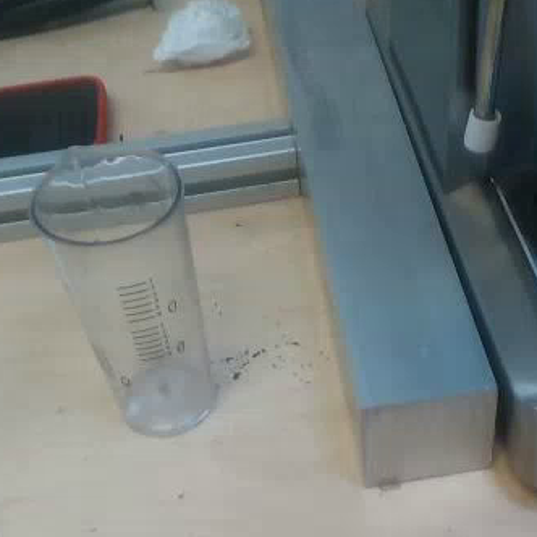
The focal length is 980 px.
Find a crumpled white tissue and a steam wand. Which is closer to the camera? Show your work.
Crumpled white tissue: pixel (201, 28), depth ~ 57.3 cm
Steam wand: pixel (489, 57), depth ~ 37.0 cm
Depths: 37.0 < 57.3
Answer: steam wand
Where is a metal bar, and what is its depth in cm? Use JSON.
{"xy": [363, 219], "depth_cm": 41.4}
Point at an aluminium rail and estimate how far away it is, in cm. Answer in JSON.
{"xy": [7, 194], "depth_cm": 47.0}
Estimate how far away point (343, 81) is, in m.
0.485
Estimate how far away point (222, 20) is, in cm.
57.8
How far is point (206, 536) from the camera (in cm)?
36.8
